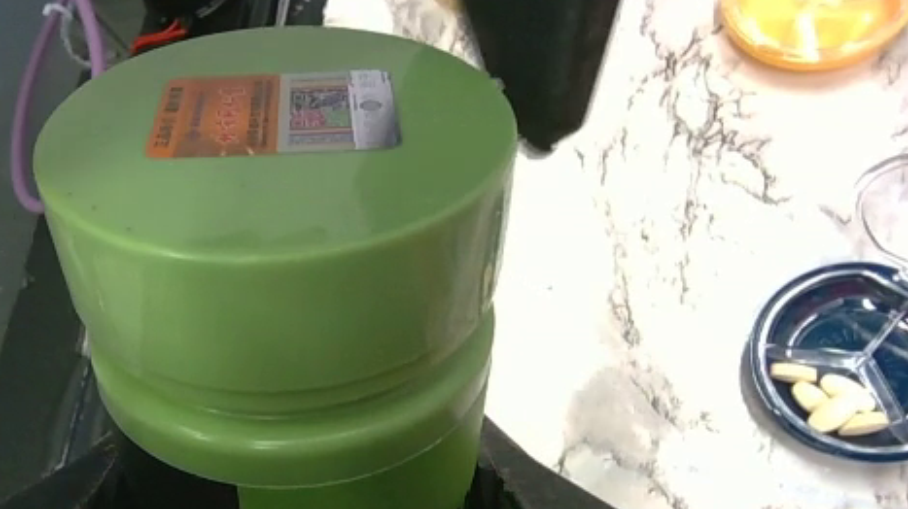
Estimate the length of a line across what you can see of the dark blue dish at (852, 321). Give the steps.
Actual size ≈ 7.3 cm
Edge pixels: (853, 263), (853, 457)
Size in pixels = 457 − 263 = 194 px
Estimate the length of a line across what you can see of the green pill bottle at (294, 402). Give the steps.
Actual size ≈ 4.3 cm
Edge pixels: (98, 378), (479, 425)
Size in pixels = √((479 − 98)² + (425 − 378)²) = 384 px
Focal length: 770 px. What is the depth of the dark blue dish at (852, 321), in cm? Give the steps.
Depth = focal length × actual size ÷ size in pixels = 770 × 7.3 ÷ 194 = 29.0 cm
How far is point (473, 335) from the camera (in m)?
0.081
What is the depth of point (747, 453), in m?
0.290
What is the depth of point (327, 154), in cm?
7.1
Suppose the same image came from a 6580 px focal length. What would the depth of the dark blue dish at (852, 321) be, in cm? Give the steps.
Depth = focal length × actual size ÷ size in pixels = 6580 × 7.3 ÷ 194 = 247.6 cm
